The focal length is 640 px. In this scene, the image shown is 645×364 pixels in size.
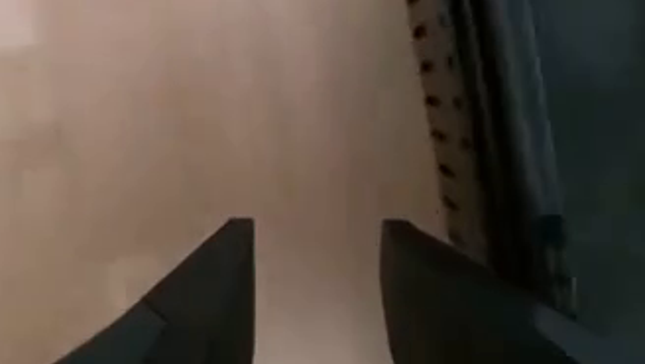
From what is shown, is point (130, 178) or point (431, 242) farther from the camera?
point (130, 178)

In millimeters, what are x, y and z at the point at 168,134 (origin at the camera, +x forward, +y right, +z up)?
(130, -33, 10)

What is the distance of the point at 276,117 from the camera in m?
0.135

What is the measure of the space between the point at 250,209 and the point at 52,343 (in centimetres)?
5.0

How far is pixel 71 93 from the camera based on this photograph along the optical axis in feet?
0.411

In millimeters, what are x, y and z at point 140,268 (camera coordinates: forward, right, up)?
(131, -39, -18)

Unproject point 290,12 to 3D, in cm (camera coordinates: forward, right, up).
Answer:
(13.4, -0.7, 3.6)

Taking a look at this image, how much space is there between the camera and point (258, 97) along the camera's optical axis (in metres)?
0.134

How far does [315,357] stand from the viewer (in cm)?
14.0

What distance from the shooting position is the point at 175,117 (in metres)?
0.130

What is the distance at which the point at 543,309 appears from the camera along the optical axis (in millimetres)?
80

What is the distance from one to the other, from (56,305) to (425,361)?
0.265 ft

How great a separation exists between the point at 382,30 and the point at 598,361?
0.088 m

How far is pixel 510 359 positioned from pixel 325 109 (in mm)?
79

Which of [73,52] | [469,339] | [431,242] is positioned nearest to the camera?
[469,339]

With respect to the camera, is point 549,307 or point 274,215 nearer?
point 549,307

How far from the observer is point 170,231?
5.19 inches

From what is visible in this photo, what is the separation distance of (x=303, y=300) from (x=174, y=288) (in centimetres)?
6.2

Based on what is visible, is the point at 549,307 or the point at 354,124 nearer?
the point at 549,307

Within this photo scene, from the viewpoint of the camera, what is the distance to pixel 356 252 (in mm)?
141

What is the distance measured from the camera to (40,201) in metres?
0.126

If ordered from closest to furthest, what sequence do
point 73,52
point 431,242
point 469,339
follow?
point 469,339, point 431,242, point 73,52

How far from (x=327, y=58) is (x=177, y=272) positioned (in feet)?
0.221
